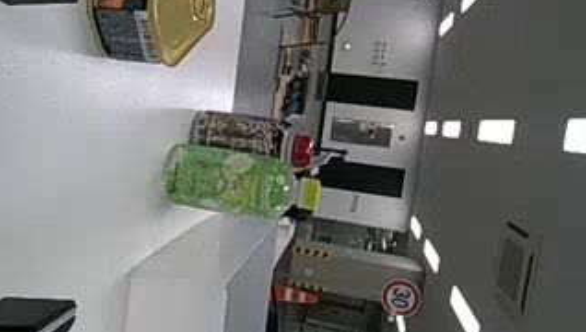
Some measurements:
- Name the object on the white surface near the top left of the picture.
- A gold tin
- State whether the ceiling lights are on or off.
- On
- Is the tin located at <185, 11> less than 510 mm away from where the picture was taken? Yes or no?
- yes
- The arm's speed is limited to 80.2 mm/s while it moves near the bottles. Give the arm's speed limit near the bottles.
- The arm's speed limit near the bottles is 80.2 mm/s.
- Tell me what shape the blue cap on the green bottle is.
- The green bottle's cap is not blue; it is yellow-green.
